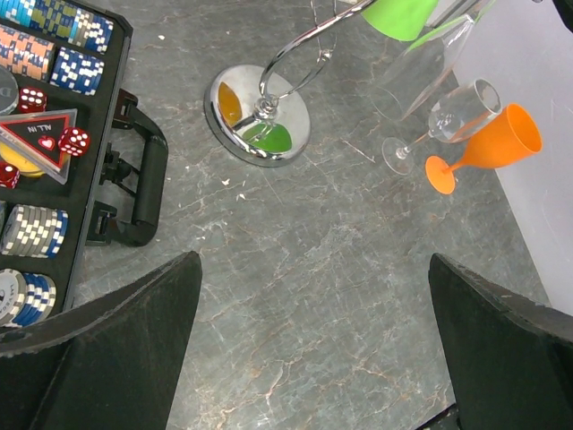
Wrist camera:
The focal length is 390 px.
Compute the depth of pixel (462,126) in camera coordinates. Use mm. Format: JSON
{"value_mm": 509}
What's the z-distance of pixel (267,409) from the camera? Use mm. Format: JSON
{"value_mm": 397}
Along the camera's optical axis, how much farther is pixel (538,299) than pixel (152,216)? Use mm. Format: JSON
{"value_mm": 300}
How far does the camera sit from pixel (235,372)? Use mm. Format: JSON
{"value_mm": 396}
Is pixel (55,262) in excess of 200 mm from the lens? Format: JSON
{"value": true}
